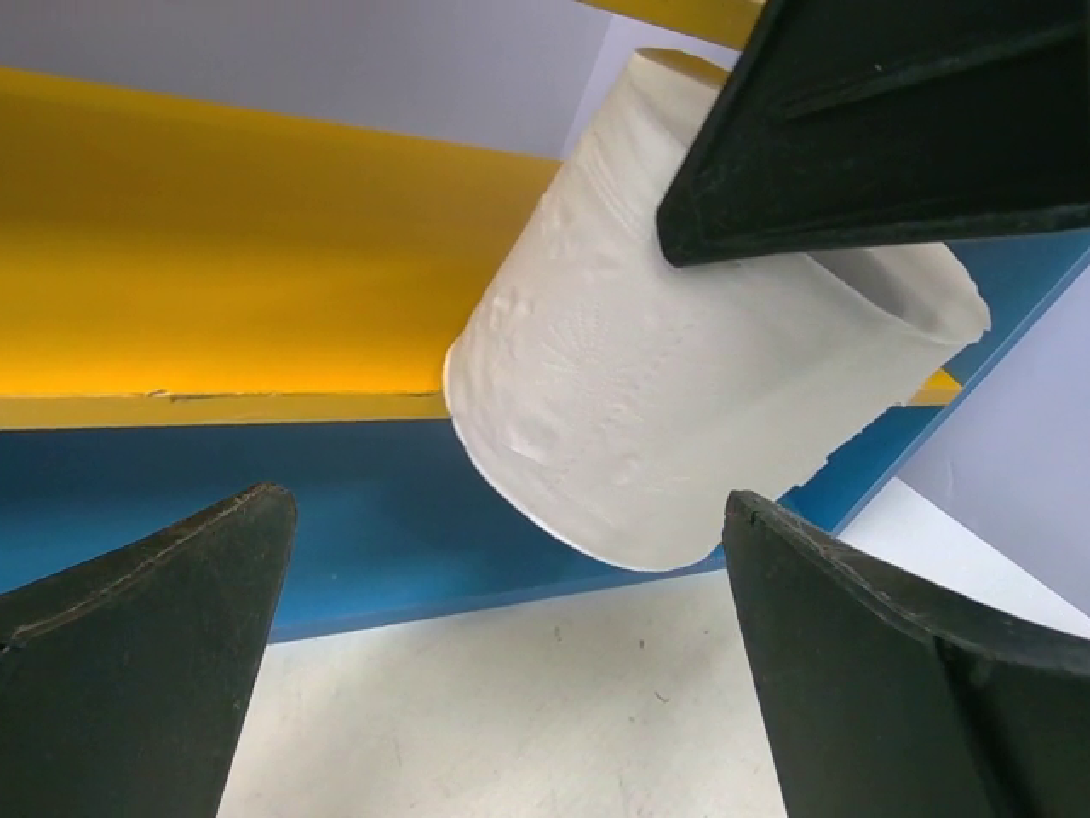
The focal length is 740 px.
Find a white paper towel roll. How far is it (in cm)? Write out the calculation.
Position in the image: (656, 384)
Edge pixels: (530, 220), (829, 454)
Span in the image = √((829 − 530)² + (454 − 220)²) = 380 px
True span ≈ 9.4 cm
Depth = focal length × true span / span in the image = 740 × 9.4 / 380 = 18.3 cm
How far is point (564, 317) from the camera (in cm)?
17.6
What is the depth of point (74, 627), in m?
0.08
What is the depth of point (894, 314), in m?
0.15
